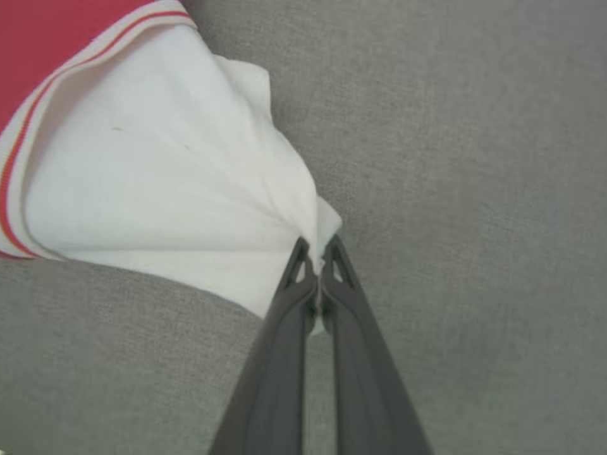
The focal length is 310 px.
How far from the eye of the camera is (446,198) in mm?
181

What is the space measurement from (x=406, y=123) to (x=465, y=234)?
7.6cm

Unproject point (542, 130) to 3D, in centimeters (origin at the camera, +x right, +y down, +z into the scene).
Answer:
(15.6, -6.3, 19.1)

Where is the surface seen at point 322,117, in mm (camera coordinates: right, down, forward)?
(11, -66, 183)

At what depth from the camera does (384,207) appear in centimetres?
17.9

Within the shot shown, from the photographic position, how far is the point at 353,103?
0.185 m

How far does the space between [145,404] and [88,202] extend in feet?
0.372

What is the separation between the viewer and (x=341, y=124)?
0.183 m

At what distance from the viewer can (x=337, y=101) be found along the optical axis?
0.185 meters

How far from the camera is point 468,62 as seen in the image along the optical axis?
0.194 meters

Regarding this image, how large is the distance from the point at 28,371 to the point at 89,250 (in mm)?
82

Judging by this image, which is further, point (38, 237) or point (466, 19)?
point (466, 19)

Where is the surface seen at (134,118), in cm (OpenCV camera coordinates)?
(-9.2, -6.0, 17.0)

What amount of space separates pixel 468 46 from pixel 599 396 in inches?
9.26

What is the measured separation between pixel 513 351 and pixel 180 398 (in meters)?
0.192

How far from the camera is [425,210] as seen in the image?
0.180 meters

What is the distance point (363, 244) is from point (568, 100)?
6.91 inches

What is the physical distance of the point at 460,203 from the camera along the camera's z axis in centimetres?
18.1

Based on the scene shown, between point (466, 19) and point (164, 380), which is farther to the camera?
point (466, 19)

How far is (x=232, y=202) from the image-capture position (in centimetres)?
15.0
